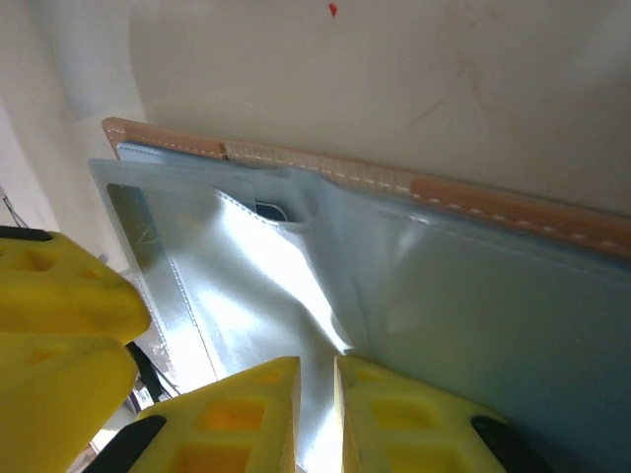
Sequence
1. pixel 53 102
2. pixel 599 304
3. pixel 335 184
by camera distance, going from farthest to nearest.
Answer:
1. pixel 53 102
2. pixel 335 184
3. pixel 599 304

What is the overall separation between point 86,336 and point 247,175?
0.050 m

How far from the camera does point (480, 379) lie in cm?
6.5

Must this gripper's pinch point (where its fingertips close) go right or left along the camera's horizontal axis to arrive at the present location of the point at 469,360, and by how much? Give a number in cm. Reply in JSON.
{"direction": "right", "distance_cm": 2.5}

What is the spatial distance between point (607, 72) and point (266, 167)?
2.22 inches

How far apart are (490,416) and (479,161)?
0.043 meters

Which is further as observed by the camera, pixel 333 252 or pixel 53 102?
pixel 53 102

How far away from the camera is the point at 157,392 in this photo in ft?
1.113

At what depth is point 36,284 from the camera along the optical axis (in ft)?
0.313

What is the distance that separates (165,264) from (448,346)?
3.50 inches

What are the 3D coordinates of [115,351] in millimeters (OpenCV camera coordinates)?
(-43, 25, 83)

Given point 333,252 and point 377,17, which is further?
point 333,252

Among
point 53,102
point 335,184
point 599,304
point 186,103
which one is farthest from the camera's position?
point 53,102

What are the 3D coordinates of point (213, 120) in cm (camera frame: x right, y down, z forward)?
(-2.3, -2.7, 8.9)

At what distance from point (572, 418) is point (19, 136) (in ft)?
1.114

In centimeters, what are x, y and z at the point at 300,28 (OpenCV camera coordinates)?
(-0.2, -3.3, 6.1)

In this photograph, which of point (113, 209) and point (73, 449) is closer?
point (73, 449)

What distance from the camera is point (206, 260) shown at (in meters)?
0.106

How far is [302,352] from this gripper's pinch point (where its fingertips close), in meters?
0.008

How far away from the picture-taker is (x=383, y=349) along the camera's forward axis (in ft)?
0.260

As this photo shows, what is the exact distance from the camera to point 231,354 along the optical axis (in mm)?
128

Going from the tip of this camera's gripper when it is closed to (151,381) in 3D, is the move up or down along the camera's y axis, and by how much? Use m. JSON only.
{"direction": "down", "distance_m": 0.093}

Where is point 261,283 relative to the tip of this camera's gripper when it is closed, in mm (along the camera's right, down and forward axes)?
(-14, -22, 0)

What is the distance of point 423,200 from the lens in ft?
0.191

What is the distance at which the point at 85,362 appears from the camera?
78 millimetres

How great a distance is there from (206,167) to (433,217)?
0.177 feet

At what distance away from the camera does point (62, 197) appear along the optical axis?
0.841 feet
